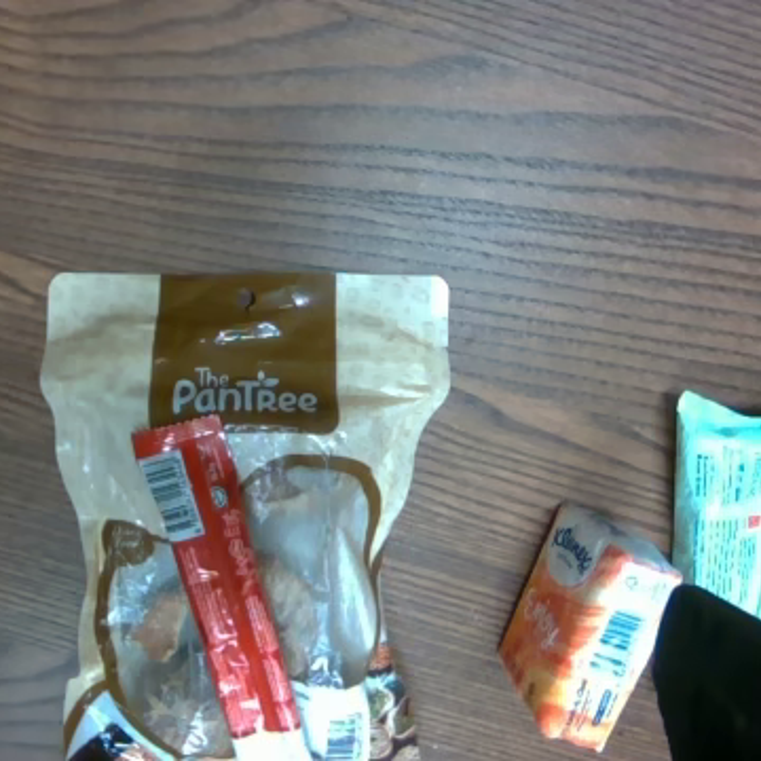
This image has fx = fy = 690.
**Find how much the orange packet seen at 578,645 is above or below the end effector axis, per the wrist camera.
A. 12.0 centimetres up
B. 12.0 centimetres down**
B. 12.0 centimetres down

**Determine the left-right offset of the orange packet seen at 578,645 from the fingertips.
A. 10.6 centimetres left
B. 10.6 centimetres right**
B. 10.6 centimetres right

**How far forward is the tan snack pouch seen at 305,356, measured from the fingertips along where the gripper points?
A. 16.8 centimetres
B. 24.9 centimetres**
A. 16.8 centimetres

